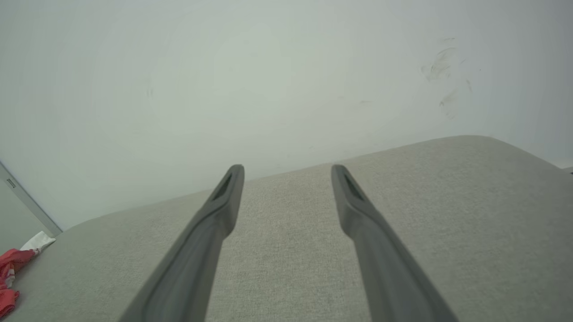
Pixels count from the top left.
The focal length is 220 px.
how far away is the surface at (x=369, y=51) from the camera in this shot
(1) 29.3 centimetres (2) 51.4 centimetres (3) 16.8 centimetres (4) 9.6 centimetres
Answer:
2
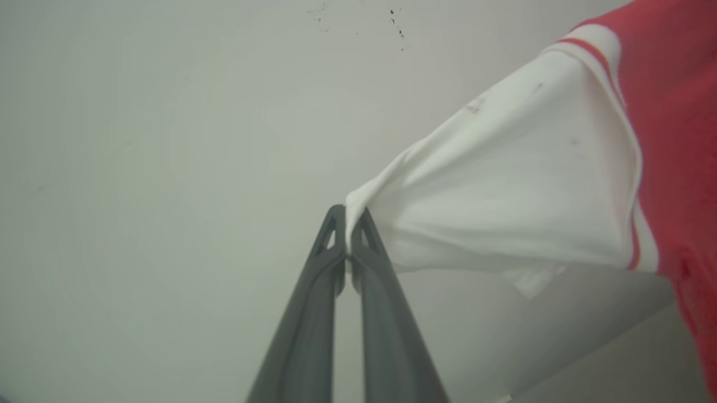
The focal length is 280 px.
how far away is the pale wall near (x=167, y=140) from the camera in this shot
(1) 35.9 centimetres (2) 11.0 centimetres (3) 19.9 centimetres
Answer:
1
